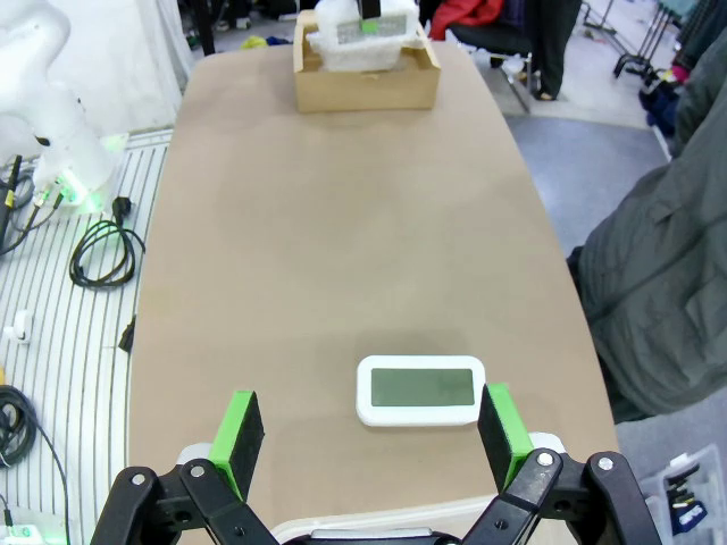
* **far object pixel (52, 103) vs the bare clock at (420, 390):** Pixel (52, 103).
* **far object pixel (654, 56) vs pixel (517, 343):** Pixel (654, 56).
* **far object pixel (679, 335) vs pixel (93, 338):** Pixel (93, 338).
* **range pixel (32, 120) to the bare clock at (420, 390):** 77.6 centimeters.
* **camera depth of pixel (32, 120):** 53.1 centimeters.
* **distance camera to pixel (512, 367):** 47.7 centimeters.
* **Euclidean distance pixel (517, 343) to pixel (679, 335):** 25.6 centimeters.
